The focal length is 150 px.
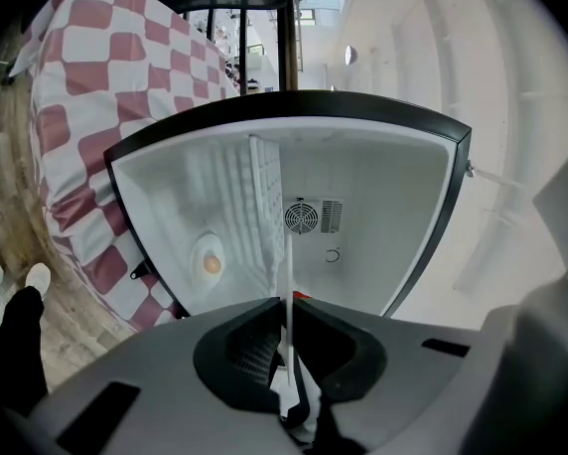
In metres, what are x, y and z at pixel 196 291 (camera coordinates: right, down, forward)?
(-0.215, 0.157, 0.322)

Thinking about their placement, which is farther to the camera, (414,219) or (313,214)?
(313,214)

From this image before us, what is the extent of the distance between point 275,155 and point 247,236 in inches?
10.12

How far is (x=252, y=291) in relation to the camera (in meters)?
0.38

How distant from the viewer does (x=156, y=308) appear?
25.1 centimetres

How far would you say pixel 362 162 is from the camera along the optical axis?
0.28 m

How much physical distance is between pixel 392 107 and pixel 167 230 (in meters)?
0.36

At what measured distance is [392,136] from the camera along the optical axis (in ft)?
0.33

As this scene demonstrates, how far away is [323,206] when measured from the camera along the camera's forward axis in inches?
13.55

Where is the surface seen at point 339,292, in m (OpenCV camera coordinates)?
(0.144, 0.171, 0.361)

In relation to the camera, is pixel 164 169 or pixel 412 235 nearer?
pixel 412 235

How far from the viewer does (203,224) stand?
359 millimetres

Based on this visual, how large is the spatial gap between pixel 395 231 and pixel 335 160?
0.19 metres

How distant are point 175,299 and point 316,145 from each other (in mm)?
456

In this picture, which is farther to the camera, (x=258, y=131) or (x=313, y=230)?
(x=313, y=230)

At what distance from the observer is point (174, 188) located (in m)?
0.26

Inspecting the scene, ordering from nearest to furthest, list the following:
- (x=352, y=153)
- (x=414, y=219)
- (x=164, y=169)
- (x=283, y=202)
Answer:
(x=414, y=219), (x=164, y=169), (x=352, y=153), (x=283, y=202)

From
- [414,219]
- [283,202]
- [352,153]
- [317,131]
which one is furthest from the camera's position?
[283,202]

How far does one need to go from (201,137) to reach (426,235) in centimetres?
25.2

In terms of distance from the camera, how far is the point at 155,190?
0.21 m

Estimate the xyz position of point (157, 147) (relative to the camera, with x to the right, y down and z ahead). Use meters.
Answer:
(-0.133, -0.084, 0.119)

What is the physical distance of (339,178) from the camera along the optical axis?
1.009 ft

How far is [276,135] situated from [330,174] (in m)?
0.20
